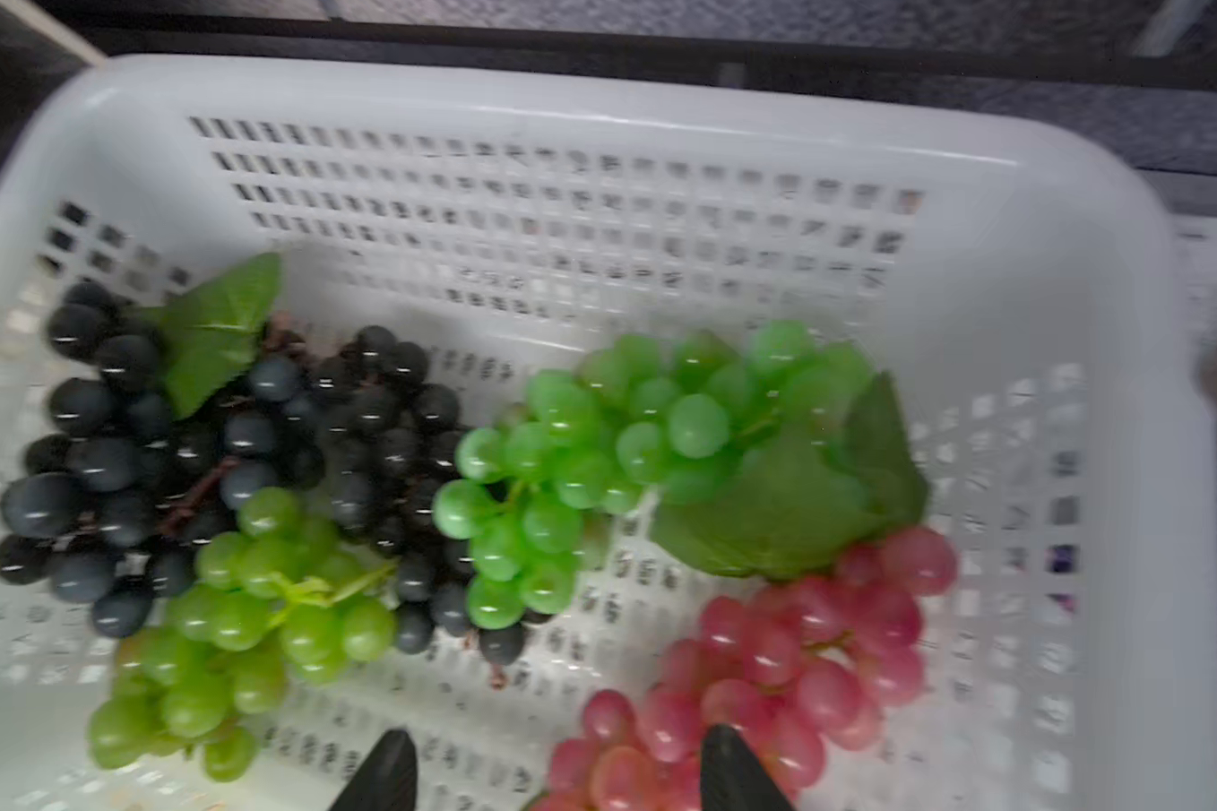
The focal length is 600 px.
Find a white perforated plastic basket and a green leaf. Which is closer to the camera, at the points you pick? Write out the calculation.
White perforated plastic basket: at (521, 217), depth ≈ 22.1 cm
Green leaf: at (789, 512), depth ≈ 17.4 cm
Depths: 17.4 < 22.1
Closer: green leaf
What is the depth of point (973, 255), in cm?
17.3
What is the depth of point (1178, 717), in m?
0.110
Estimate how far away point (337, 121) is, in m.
0.206
